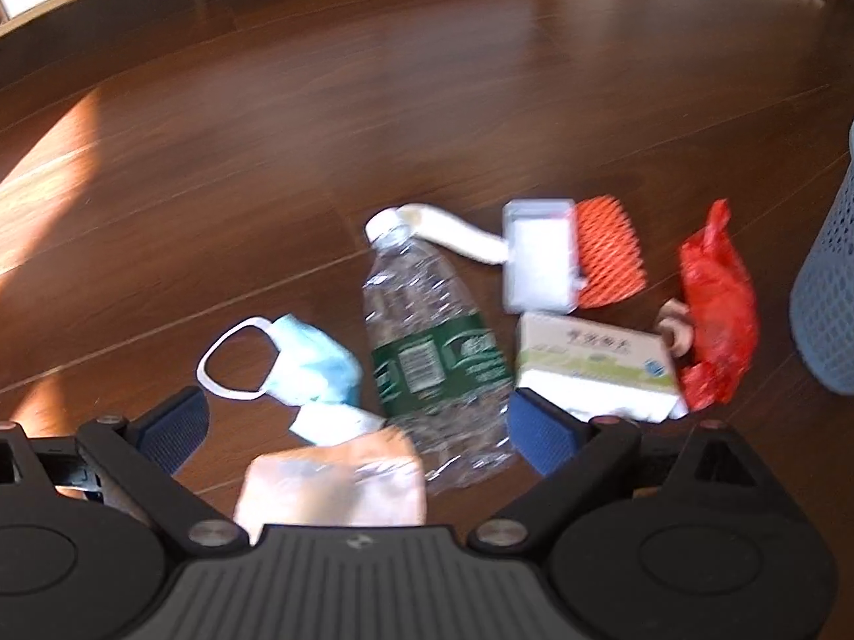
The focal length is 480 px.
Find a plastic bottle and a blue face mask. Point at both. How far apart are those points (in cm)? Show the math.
Plastic bottle: at (429, 342), depth: about 34.8 cm
Blue face mask: at (306, 365), depth: about 32.5 cm
Difference across the image: about 8.8 cm
Depth difference = 34.8 - 32.5 = 2.3 cm
Distance = sqrt(difference across the image^2 + depth difference^2) = sqrt(8.8^2 + 2.3^2) = 9.1 cm
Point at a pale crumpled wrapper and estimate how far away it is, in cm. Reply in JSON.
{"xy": [332, 486], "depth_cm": 23.4}
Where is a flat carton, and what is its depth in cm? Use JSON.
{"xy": [597, 361], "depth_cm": 31.5}
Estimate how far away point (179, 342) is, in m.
0.378
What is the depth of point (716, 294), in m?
0.321
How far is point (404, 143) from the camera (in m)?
0.473
